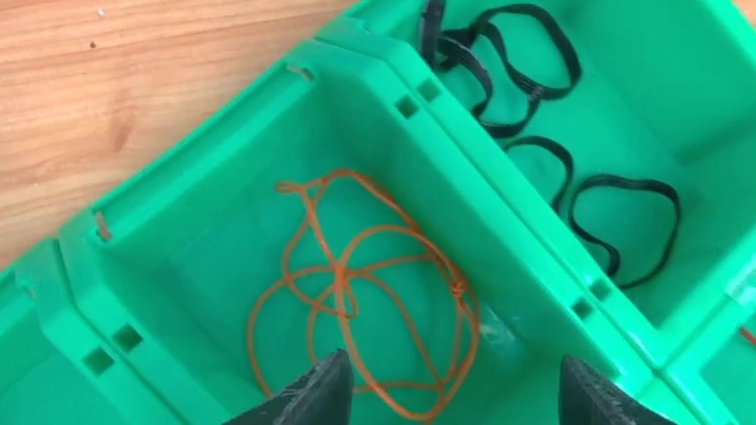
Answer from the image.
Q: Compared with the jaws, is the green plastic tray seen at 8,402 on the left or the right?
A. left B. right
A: A
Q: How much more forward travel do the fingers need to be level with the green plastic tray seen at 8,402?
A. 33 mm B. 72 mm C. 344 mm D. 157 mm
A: A
